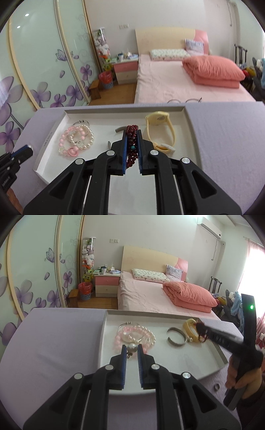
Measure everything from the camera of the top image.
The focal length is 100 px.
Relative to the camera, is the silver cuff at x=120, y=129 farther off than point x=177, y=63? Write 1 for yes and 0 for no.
0
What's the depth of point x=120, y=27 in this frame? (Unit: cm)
149.8 cm
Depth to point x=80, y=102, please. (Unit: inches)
57.9 in
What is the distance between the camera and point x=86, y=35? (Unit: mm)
1437 mm
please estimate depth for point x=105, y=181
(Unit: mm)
48 mm
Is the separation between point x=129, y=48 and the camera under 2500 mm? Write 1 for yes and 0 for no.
1
